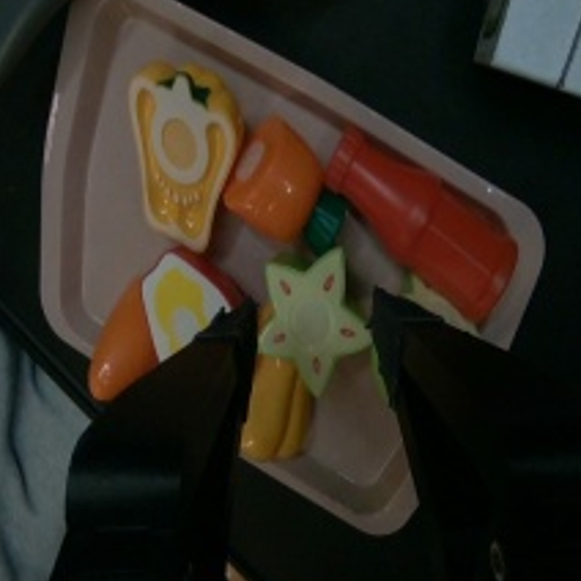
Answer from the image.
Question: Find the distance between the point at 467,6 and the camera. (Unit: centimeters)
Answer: 14.8

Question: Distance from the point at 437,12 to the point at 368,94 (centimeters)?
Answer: 3.2

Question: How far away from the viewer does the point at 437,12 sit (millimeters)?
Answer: 151

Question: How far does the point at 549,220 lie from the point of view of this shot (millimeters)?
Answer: 161

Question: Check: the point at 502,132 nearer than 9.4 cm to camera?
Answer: No.

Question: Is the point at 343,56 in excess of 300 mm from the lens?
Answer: No.

